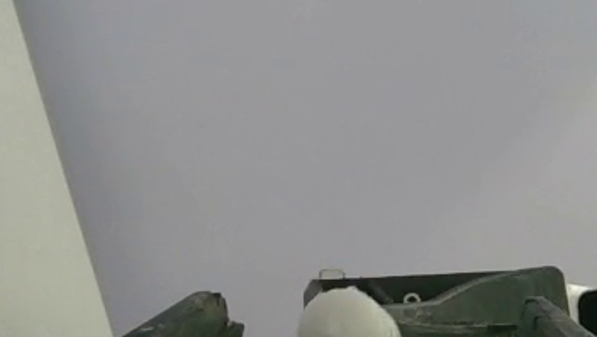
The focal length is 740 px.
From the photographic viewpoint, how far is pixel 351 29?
0.851 meters

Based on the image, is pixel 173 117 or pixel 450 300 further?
pixel 173 117

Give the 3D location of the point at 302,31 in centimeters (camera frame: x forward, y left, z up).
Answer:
(85.8, -0.8, 15.5)

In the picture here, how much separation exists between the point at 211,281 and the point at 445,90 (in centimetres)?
35.7

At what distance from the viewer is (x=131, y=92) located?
0.888 metres

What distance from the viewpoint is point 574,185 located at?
2.745ft

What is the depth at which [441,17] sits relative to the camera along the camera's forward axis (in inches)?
33.00

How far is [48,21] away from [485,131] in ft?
1.700

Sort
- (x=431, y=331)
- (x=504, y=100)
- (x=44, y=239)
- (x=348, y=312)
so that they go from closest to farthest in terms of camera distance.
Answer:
(x=348, y=312)
(x=431, y=331)
(x=44, y=239)
(x=504, y=100)

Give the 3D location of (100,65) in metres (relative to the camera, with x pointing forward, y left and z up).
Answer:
(0.891, 0.222, 0.117)

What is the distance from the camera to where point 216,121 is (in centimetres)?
87.6

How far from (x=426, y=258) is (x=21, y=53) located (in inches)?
19.53

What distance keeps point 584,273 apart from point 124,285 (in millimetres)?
551

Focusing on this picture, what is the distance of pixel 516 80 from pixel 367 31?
0.181m

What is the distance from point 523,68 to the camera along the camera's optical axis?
0.833 meters

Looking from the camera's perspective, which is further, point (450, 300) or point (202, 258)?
point (202, 258)

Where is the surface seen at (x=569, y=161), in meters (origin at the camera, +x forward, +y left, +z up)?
(0.835, -0.320, 0.009)

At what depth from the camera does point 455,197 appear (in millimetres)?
849

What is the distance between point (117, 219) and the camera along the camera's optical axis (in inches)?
35.29

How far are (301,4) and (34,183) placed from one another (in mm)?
345

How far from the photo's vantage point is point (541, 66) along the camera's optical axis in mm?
831

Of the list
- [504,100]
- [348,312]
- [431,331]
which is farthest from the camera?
[504,100]

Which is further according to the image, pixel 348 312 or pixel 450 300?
pixel 450 300
